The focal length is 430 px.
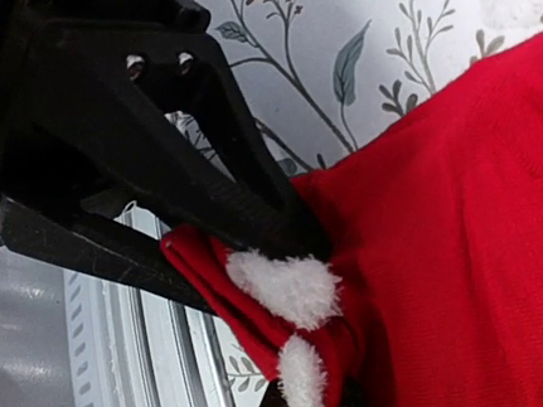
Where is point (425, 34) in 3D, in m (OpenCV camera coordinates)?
(0.042, -0.046, 0.106)

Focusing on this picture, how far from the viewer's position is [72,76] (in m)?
0.078

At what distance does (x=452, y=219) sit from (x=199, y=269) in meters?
0.056

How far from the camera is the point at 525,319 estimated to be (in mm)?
66

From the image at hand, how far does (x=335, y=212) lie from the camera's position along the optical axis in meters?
0.106

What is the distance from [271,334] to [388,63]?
7.9cm

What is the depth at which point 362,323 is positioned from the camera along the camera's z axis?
0.090 m

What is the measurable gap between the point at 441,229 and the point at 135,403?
0.146 metres

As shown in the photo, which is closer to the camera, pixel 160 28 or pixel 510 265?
pixel 510 265

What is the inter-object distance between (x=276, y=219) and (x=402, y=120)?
0.133ft

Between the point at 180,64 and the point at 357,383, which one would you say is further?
the point at 180,64

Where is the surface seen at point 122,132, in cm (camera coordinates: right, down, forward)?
(-3.0, -1.4, 8.2)

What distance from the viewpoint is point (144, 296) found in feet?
0.576

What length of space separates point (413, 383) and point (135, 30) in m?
0.103

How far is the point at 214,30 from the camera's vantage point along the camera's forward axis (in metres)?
0.188

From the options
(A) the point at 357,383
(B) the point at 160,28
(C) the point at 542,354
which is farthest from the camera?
(B) the point at 160,28

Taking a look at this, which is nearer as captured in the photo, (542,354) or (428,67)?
(542,354)

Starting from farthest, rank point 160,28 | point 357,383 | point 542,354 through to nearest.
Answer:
point 160,28
point 357,383
point 542,354

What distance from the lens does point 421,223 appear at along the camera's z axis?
88 millimetres

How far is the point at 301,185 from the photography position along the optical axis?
0.373ft

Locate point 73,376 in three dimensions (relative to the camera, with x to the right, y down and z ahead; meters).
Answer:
(-0.112, 0.097, 0.212)

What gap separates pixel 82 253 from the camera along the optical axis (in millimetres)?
99
